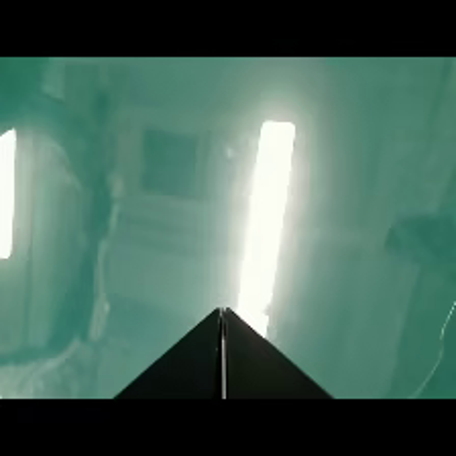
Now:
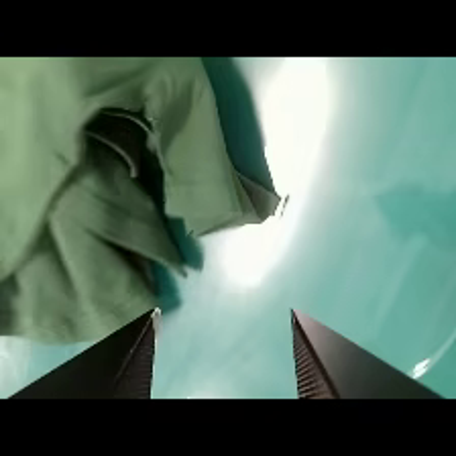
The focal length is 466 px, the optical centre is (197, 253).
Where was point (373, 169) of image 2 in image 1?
[297, 111]
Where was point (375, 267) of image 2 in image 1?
[314, 184]
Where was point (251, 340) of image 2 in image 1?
[233, 276]
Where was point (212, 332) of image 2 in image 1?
[202, 279]
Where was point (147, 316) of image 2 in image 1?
on the gripper
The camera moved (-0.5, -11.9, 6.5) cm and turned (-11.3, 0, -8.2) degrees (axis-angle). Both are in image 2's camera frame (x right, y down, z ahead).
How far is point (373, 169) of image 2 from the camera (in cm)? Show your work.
Match in image 1: (297, 111)
Lens distortion: small
Corrected for the turn = (297, 111) rotated by (11.3, 0, 8.2) degrees = (333, 21)
Parallax in y = 21 − 169 = -148 px
Pixels from centre = 21 − 253 = -232 px
Depth = (focal length × move down − pixels from centre × move ahead) / parallax = (466 × (-11.9) − (-232) × 6.5) / (-148) = (-5545.4 − (-1508)) / (-148) = -4037.4 / (-148) = 27.3 cm
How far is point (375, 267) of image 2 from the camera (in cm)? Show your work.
Match in image 1: (314, 184)
Lens distortion: small
Corrected for the turn = (314, 184) rotated by (11.3, 0, 8.2) degrees = (335, 105)
Parallax in y = 105 − 267 = -162 px
Pixels from centre = 105 − 253 = -148 px
Depth = (focal length × move down − pixels from centre × move ahead) / parallax = (466 × (-11.9) − (-148) × 6.5) / (-162) = (-5545.4 − (-962)) / (-162) = -4583.4 / (-162) = 28.3 cm
